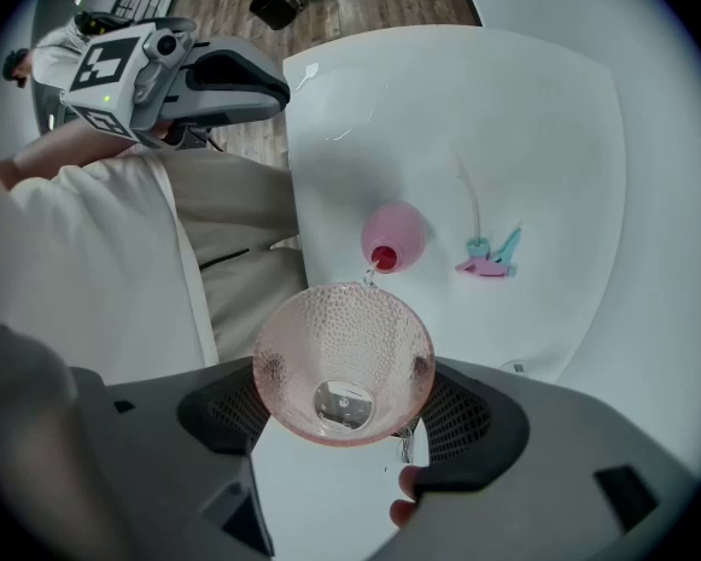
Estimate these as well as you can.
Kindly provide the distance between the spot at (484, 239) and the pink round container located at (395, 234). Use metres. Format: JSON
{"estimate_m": 0.178}
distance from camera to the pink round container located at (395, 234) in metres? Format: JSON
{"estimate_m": 0.146}
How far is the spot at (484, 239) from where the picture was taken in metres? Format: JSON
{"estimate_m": 0.228}
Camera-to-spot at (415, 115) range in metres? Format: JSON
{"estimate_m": 0.186}
